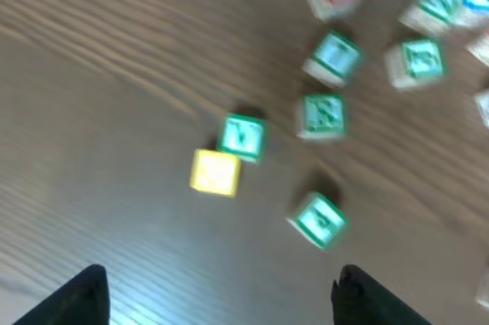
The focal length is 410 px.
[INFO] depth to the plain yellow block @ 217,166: 31cm
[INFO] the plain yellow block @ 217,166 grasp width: 3cm
